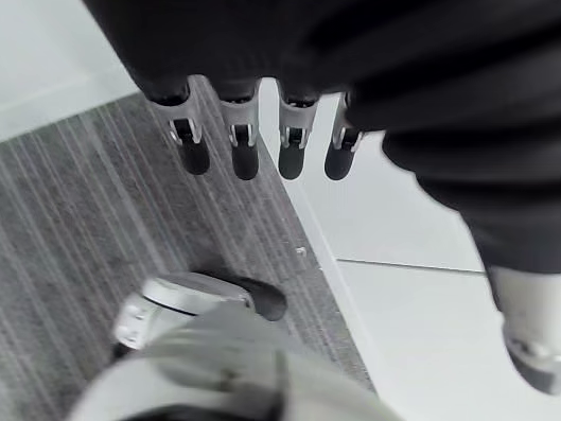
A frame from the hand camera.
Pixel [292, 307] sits 26 in from the camera.
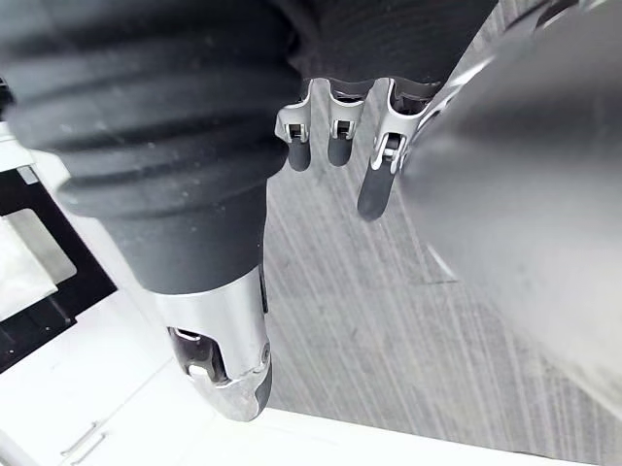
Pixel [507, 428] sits 33 in from the camera.
